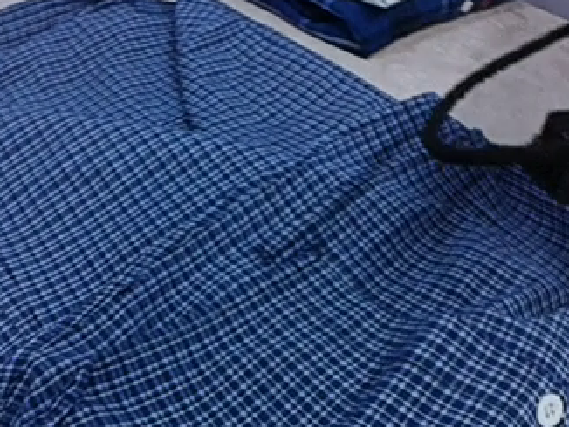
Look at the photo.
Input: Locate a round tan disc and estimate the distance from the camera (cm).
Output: No round tan disc in this image
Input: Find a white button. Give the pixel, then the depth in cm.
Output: (550, 410), 20.4 cm
